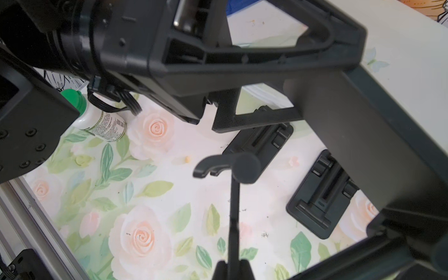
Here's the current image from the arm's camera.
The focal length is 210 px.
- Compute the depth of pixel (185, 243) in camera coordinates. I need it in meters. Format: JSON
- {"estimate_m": 0.338}
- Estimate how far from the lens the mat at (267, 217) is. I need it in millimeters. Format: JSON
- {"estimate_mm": 331}
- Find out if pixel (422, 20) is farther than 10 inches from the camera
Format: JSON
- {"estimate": true}
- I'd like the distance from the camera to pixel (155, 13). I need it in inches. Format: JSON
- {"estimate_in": 3.1}
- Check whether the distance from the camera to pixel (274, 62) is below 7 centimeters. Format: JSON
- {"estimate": false}
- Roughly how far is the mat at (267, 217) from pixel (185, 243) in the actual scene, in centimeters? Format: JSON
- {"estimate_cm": 13.6}
